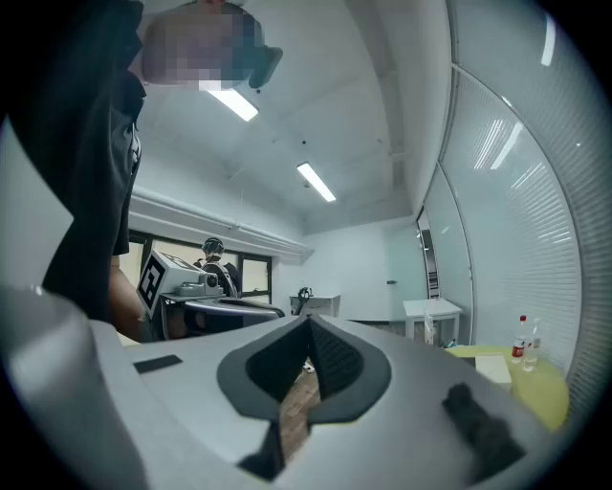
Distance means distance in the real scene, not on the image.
From pixel 424,267 to pixel 266,259 it is 374 cm.
Measured in 3D, the distance from pixel 328,305 to pixel 310,274 is 106 cm.
The z-distance from the camera to pixel 424,267 is 272 cm.
The distance between the lens and pixel 272,260 is 363 cm.
The depth of pixel 310,274 is 408 cm.
Relative to the camera, pixel 328,305 sits at a depth of 338 cm.
Looking through the camera, pixel 266,259 is about 351 cm away.
